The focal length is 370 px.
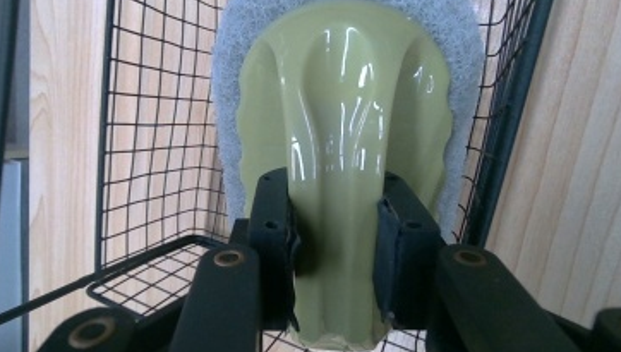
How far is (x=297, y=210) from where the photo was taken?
0.290 feet

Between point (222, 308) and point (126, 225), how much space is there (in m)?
0.228

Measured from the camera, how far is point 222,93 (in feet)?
0.373

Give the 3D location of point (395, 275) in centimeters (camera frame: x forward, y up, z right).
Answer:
(8.0, -2.1, 1.8)

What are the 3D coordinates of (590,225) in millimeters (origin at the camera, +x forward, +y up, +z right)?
(162, -21, 117)

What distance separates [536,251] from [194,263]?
0.190 metres

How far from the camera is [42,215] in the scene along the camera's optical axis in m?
0.292

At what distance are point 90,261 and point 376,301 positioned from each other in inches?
10.57

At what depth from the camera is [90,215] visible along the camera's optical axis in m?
0.271

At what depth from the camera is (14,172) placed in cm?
109.6

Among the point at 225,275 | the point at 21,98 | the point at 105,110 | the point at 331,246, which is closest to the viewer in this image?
the point at 225,275

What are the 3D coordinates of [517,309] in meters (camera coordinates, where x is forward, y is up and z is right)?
(0.060, -0.021, 0.032)

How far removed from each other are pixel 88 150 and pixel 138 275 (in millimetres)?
99

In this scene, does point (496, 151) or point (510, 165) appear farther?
point (510, 165)

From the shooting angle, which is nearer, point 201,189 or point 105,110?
point 105,110

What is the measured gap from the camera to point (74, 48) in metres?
0.254

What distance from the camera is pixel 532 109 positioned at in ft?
0.538

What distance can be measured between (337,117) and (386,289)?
1.57 inches

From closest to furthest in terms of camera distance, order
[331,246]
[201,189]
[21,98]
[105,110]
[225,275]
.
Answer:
[225,275] → [331,246] → [105,110] → [201,189] → [21,98]

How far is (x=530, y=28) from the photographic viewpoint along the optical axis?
0.090 metres

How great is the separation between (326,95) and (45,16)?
0.284 metres

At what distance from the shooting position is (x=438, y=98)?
0.323ft

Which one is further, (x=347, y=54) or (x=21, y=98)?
(x=21, y=98)
